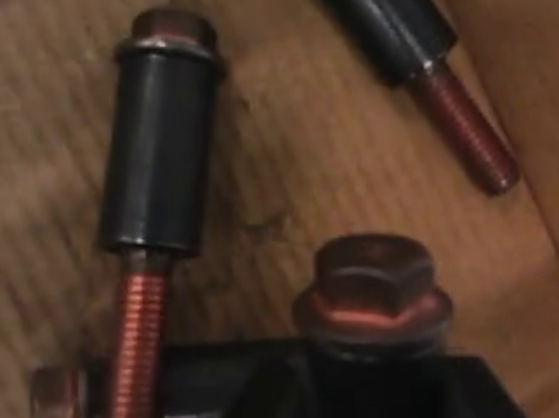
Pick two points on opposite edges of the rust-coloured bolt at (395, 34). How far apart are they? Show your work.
Physical size ≈ 1.6 cm
Edge pixels: (365, 54), (437, 8)
Size in the image = √((437 - 365)² + (54 - 8)²) = 85 px
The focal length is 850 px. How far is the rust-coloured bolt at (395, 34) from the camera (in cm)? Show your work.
Depth = focal length · physical size / size in the image = 850 · 1.6 / 85 = 16.0 cm
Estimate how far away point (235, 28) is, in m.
0.17
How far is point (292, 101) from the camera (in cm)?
17.1
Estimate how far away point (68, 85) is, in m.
0.16
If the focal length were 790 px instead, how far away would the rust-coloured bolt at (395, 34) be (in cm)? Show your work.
Depth = focal length · physical size / size in the image = 790 · 1.6 / 85 = 14.9 cm
